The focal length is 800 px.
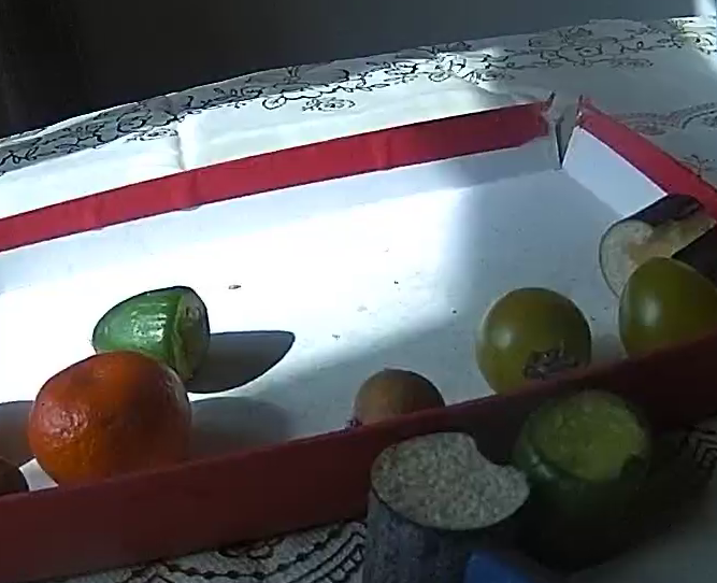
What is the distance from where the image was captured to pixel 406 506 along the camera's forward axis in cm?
16.1

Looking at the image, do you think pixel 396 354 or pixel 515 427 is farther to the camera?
pixel 396 354

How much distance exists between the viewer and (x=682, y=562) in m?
0.178

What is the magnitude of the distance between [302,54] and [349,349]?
3.433 feet

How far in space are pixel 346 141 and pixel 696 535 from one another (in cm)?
23.1

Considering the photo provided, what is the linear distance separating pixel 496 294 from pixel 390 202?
0.088m

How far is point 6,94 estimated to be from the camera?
1.102 metres

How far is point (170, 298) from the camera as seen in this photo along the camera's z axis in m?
0.249

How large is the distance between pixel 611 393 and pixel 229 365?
129 mm

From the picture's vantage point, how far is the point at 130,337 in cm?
24.5

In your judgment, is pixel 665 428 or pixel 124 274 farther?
pixel 124 274

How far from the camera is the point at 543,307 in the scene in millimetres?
224

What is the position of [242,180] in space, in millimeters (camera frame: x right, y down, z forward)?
(-50, -49, 347)

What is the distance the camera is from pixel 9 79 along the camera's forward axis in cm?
111.0

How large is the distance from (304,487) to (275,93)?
42.4 cm

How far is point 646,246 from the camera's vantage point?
25.6 centimetres

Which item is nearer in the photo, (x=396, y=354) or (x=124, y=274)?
(x=396, y=354)

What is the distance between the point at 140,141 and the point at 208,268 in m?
0.203

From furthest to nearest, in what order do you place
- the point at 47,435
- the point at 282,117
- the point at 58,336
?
1. the point at 282,117
2. the point at 58,336
3. the point at 47,435

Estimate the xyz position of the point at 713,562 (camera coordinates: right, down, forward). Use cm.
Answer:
(9.0, 6.3, 17.6)

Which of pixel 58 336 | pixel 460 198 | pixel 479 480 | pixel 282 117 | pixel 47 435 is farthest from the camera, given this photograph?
pixel 282 117

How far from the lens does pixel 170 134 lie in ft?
1.639

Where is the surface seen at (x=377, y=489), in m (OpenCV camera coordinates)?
(0.005, 0.042, 0.166)
